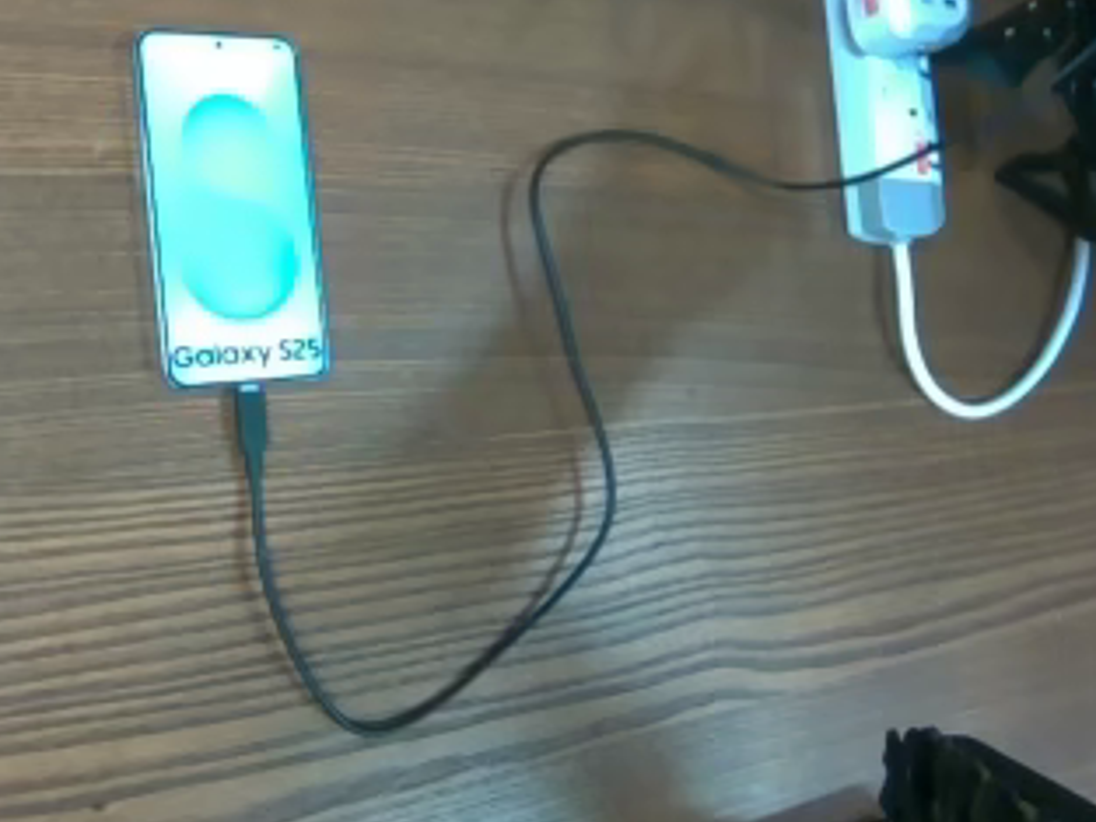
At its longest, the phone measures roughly 0.143 metres.
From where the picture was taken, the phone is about 0.468 metres away.
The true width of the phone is 0.072 metres.
